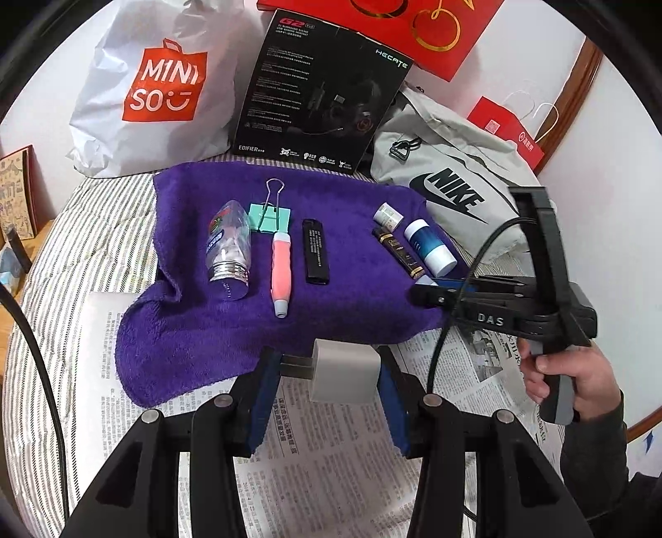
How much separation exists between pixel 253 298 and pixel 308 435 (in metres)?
0.112

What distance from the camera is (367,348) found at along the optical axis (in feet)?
0.355

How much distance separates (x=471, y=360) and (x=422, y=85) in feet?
1.594

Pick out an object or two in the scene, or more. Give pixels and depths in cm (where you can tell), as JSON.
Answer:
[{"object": "teal binder clip", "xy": [269, 213], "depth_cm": 24.0}, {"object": "black headset box", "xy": [319, 91], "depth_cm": 27.5}, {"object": "grey Nike bag", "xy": [451, 182], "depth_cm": 35.2}, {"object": "red paper bag", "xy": [507, 133], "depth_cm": 35.4}, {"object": "white plug charger", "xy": [346, 371], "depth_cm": 10.0}, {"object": "clear bottle", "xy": [229, 248]}]

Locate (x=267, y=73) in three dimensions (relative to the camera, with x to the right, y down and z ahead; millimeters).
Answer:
(-78, -277, 235)

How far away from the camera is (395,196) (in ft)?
1.154

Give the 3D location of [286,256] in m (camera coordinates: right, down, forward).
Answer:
(-0.036, -0.027, 0.221)

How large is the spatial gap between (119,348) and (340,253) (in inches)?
8.63

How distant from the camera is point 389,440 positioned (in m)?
0.165

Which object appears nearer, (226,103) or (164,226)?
(164,226)

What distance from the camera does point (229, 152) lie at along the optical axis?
0.328 m

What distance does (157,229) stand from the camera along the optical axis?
0.165 metres

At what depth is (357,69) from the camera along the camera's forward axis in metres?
0.253

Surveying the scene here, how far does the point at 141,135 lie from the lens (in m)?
0.188

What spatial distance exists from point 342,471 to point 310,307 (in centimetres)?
13.3

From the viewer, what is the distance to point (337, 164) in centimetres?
39.0

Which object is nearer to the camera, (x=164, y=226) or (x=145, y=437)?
(x=145, y=437)

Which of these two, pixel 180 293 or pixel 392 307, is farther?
pixel 392 307
